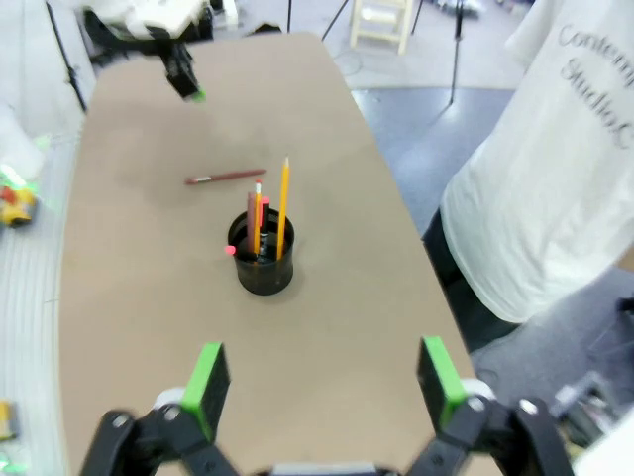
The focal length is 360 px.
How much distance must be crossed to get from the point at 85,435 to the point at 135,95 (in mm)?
699

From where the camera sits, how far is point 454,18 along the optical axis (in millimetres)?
3091

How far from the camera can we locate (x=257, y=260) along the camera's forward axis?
466 millimetres

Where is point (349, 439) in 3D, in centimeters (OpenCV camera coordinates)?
(4.0, 24.6, 41.6)

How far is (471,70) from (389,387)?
9.453ft

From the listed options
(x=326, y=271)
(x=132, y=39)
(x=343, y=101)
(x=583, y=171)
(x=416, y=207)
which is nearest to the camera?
(x=132, y=39)

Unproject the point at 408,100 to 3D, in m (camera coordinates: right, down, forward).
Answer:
(0.606, -0.976, 2.233)

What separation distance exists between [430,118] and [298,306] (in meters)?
2.039

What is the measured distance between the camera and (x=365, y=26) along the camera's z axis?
8.888 feet

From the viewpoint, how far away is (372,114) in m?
2.130

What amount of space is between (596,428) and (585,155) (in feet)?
4.356

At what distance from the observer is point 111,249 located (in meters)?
0.522

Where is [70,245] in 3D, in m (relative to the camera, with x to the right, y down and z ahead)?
(-0.423, -0.003, 0.519)

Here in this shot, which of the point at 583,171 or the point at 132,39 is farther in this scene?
the point at 583,171

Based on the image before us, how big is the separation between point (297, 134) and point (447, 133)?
5.705 feet

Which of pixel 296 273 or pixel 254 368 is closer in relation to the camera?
pixel 254 368

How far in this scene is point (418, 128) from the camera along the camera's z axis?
209.5cm

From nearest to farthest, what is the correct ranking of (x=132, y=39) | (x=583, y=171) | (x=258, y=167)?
1. (x=132, y=39)
2. (x=583, y=171)
3. (x=258, y=167)

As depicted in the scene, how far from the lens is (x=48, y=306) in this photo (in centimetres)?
59.0

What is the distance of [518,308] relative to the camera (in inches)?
23.40

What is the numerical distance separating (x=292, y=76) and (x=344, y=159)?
0.908 feet

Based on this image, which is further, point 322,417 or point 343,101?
point 343,101

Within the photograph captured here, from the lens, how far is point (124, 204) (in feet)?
1.852
